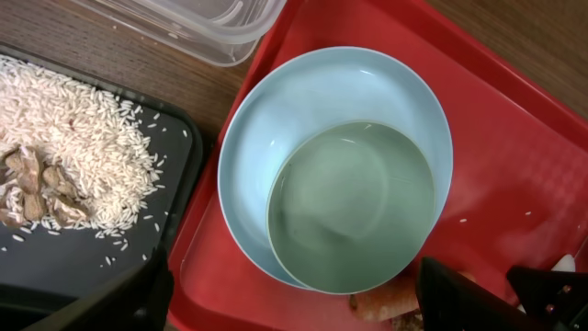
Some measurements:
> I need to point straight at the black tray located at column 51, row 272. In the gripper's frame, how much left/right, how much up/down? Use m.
It's 0.171 m to the left and 0.087 m down in the gripper's frame.
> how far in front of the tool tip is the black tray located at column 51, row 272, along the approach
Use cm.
About 8.3 cm, forward only.
